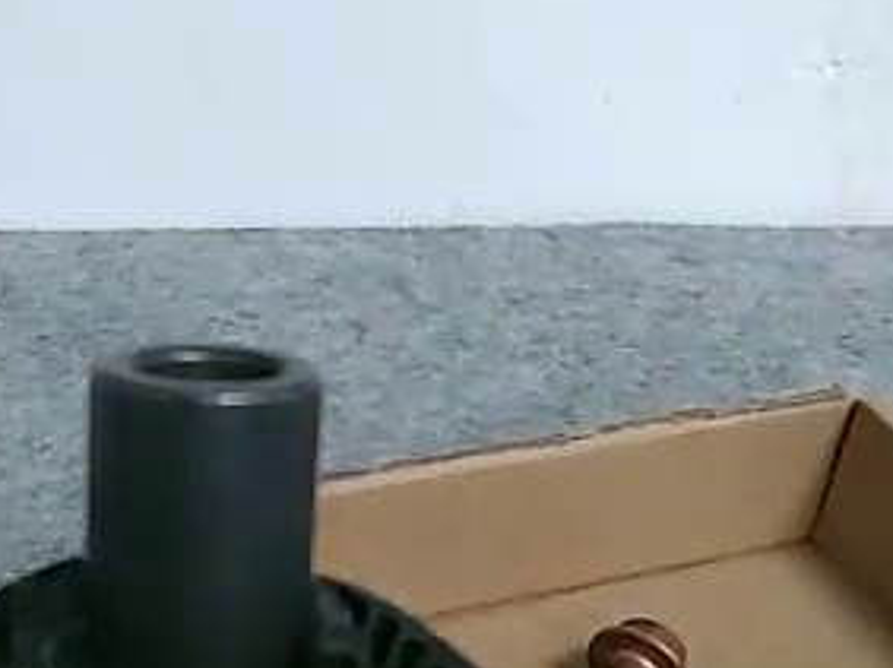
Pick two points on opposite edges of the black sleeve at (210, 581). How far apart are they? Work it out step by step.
Actual size ≈ 1.8 cm
Endpoints: (86, 578), (311, 585)
Apparent size = sqrt((311 - 86)^2 + (585 - 578)^2) = 225 px
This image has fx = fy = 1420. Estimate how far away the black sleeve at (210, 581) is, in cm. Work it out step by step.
Distance = focal length * actual size / apparent size = 1420 * 1.8 / 225 = 11.4 cm
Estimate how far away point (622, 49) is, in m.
0.447
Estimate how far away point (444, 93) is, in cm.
45.4
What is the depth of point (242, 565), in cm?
11.3
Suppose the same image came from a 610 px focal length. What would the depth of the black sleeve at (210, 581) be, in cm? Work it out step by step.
Distance = focal length * actual size / apparent size = 610 * 1.8 / 225 = 4.9 cm
